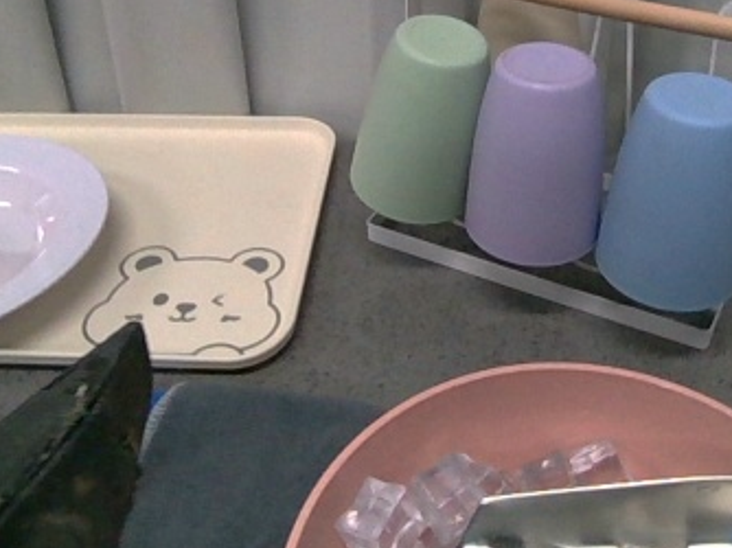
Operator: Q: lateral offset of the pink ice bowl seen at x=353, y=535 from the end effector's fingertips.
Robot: Left: 3.1 centimeters.
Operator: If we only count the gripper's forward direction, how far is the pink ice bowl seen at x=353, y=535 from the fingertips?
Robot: 12.4 centimeters.
